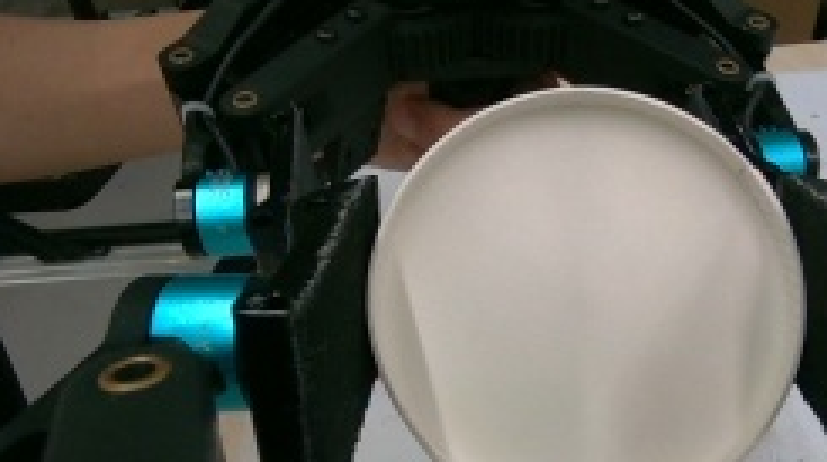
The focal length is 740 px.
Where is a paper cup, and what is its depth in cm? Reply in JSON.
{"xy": [585, 278], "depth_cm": 9.1}
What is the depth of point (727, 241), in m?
0.089
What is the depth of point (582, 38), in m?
0.172
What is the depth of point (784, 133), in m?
0.151
